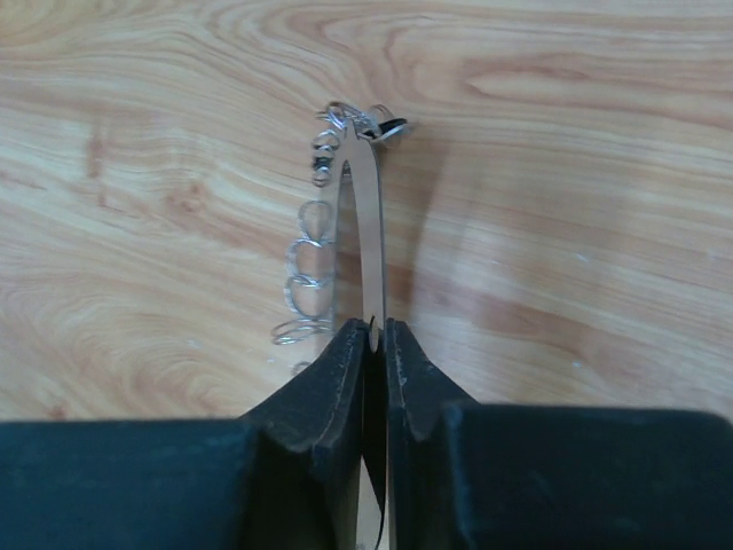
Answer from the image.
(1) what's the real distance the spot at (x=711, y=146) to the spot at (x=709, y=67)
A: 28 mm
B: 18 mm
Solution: A: 28 mm
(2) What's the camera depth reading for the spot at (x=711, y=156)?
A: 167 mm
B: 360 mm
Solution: A: 167 mm
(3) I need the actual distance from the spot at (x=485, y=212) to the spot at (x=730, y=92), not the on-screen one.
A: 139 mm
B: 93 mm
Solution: B: 93 mm
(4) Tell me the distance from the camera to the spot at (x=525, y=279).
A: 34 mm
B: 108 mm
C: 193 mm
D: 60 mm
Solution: C: 193 mm
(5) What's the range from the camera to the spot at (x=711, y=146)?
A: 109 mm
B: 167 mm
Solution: B: 167 mm
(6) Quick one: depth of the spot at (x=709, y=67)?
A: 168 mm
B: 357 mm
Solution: A: 168 mm
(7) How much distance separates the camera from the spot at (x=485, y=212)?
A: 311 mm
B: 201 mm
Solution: B: 201 mm
